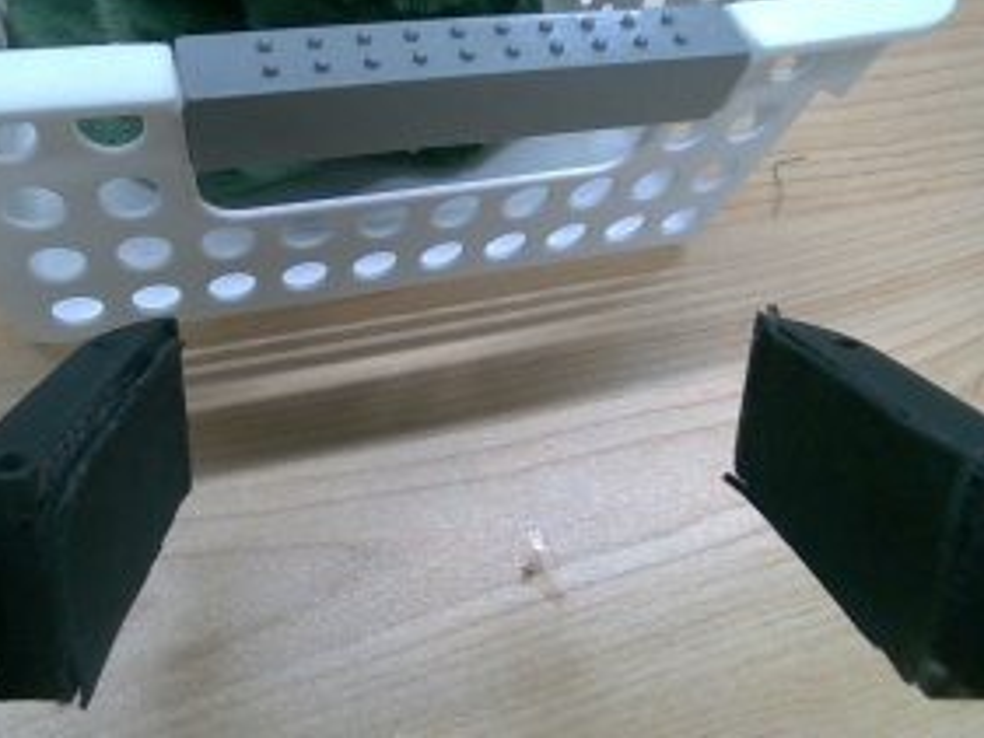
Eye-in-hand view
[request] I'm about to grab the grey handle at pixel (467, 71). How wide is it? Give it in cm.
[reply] About 1.7 cm across.
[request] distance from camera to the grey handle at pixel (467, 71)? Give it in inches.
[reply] The depth is 3.9 in.
